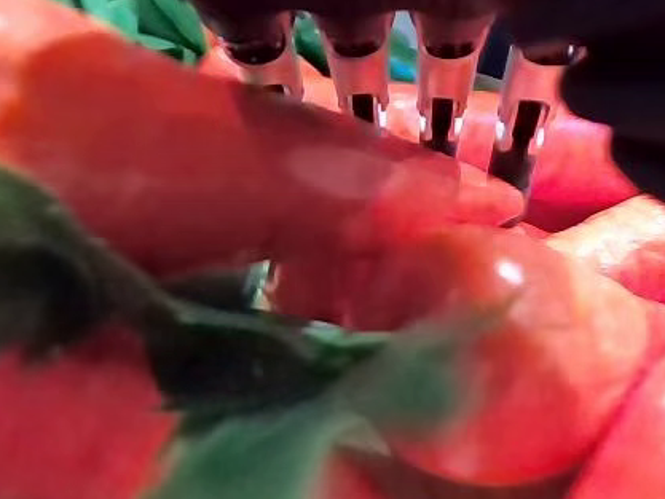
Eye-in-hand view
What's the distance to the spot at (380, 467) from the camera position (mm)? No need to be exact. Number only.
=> 107
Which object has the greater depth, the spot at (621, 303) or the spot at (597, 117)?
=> spot at (621, 303)
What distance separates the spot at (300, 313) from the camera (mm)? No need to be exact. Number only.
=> 113
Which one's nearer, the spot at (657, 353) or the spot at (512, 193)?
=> spot at (657, 353)
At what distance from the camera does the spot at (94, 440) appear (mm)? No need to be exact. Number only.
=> 100
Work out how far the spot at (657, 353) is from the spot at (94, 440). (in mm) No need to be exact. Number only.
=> 113
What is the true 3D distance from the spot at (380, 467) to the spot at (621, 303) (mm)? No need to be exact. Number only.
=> 62
